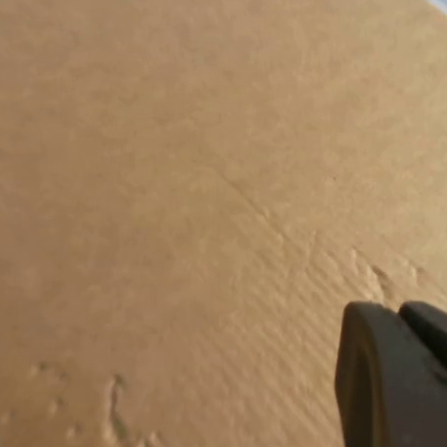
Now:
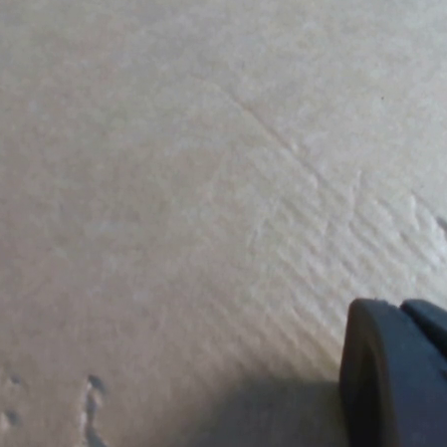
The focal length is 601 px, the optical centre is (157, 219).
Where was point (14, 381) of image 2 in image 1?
[61, 378]
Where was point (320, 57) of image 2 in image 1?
[288, 148]
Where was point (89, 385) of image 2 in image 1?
[113, 381]
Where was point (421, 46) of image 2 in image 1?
[367, 139]
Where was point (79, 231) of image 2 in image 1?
[108, 273]
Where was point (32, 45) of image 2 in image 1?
[75, 141]
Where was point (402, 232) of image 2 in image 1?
[345, 276]
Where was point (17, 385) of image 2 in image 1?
[65, 378]
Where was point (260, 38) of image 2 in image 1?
[243, 134]
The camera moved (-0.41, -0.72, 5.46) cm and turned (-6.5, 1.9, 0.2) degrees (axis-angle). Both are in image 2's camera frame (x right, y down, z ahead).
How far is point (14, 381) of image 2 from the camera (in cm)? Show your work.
Match in image 1: (61, 378)
Lens distortion: small
Corrected for the turn = (61, 378) rotated by (6.5, -1.9, -0.2) degrees = (43, 308)
Shift in y = 308 - 381 = -73 px
Pixels from centre = 308 - 219 = 89 px
Depth = (focal length * move down - pixels from centre * move ahead) / shift = (601 * (-0.72) - 89 * 5.46) / (-73) = (-432.72 - 485.94) / (-73) = -918.66 / (-73) = 12.6 cm
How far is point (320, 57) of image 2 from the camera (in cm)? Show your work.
Match in image 1: (288, 148)
Lens distortion: small
Corrected for the turn = (288, 148) rotated by (6.5, -1.9, -0.2) degrees = (269, 78)
Shift in x = 269 - 320 = -51 px
Pixels from centre = 269 - 157 = 112 px
Depth = (focal length * move right - pixels from centre * move ahead) / shift = (601 * (-0.41) - 112 * 5.46) / (-51) = (-246.41 - 611.52) / (-51) = -857.93 / (-51) = 16.8 cm
